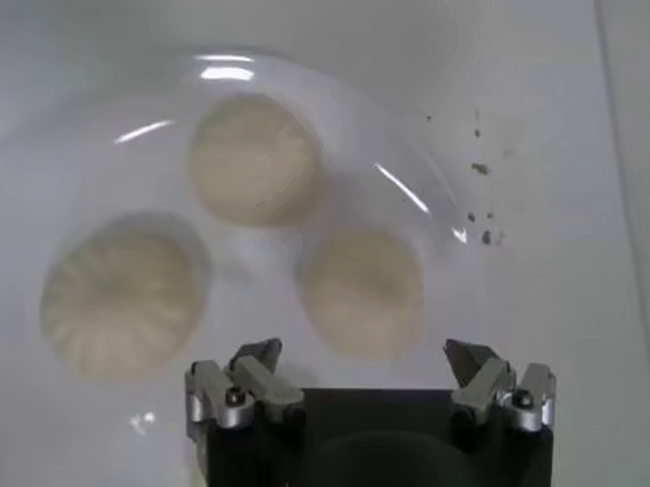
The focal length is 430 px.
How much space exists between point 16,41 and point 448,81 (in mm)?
297

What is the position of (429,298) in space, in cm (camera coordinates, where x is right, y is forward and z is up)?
(7.7, 31.4, -4.0)

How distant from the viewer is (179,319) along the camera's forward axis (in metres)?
0.272

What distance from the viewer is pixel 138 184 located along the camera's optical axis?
0.274 m

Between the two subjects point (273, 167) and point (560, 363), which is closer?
point (273, 167)

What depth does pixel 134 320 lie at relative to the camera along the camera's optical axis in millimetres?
265

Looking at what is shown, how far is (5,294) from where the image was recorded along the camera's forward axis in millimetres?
249

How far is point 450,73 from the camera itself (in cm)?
34.5

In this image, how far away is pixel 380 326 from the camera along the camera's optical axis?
0.303m

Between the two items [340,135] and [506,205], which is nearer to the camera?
[340,135]

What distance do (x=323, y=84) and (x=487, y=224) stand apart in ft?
0.541

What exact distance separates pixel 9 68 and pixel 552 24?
41.7 centimetres

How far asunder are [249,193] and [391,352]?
0.147 meters

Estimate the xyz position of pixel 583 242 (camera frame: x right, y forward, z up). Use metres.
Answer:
(0.218, 0.354, 0.001)

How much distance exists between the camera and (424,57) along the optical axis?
1.118 ft

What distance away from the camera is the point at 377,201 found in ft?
1.026

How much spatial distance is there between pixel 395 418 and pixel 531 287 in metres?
0.238

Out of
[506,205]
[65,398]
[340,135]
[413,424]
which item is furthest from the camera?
[506,205]

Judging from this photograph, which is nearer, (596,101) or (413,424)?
(413,424)

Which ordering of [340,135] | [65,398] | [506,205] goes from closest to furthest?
[65,398]
[340,135]
[506,205]

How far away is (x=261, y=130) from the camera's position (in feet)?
0.972

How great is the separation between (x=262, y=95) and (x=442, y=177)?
146 millimetres

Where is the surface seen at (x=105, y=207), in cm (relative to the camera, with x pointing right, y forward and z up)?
(-13.3, 26.8, 2.2)
